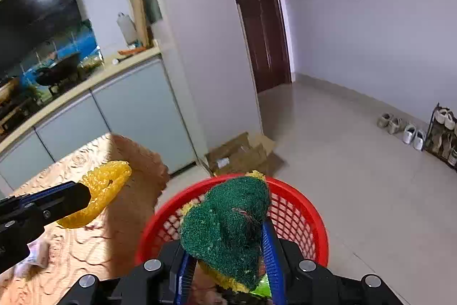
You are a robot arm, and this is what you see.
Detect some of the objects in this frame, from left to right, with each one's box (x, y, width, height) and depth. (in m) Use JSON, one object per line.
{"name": "cardboard box", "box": [206, 133, 69, 42], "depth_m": 1.023}
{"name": "white shoe", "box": [377, 113, 16, 15], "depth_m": 1.283}
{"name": "white shoe", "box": [387, 117, 15, 17], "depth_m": 1.205}
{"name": "white shoe", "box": [403, 124, 13, 20], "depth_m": 1.111}
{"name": "white shoe", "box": [412, 130, 13, 21], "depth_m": 1.062}

